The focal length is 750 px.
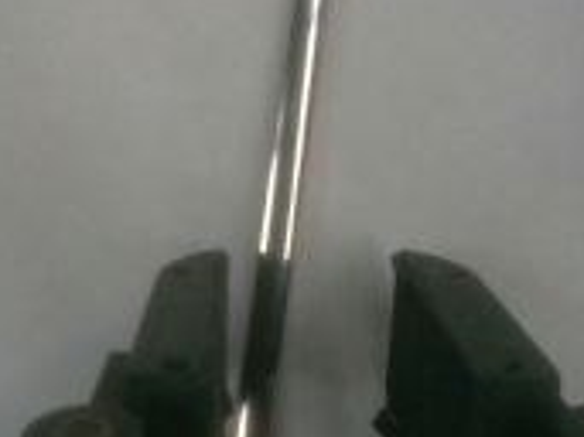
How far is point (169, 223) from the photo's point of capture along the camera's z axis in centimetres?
11.5

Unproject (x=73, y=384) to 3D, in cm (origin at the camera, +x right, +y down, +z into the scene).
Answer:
(-3.5, 2.6, 11.5)

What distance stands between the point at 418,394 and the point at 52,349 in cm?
6.1

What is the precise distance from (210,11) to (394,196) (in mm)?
40

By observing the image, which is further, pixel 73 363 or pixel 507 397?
pixel 73 363

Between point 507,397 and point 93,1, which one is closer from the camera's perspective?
point 507,397

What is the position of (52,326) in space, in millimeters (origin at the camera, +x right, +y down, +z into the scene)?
(-38, 17, 114)

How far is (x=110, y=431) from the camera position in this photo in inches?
2.43

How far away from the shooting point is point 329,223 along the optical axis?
0.380 feet

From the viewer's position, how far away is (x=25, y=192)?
11.3cm

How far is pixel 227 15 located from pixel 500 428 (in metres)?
0.07

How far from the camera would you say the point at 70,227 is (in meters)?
0.11

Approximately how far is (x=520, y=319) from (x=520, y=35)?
0.142 feet

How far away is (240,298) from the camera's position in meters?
0.12

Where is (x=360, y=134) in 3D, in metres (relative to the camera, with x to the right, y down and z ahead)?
(0.010, -0.013, 0.115)

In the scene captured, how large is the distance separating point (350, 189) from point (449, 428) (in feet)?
0.16

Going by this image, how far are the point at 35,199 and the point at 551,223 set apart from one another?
8.0cm

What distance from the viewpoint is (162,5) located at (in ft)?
0.37

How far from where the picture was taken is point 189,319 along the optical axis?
0.254 feet

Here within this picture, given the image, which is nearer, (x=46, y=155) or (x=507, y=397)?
(x=507, y=397)

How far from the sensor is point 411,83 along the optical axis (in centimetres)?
11.5
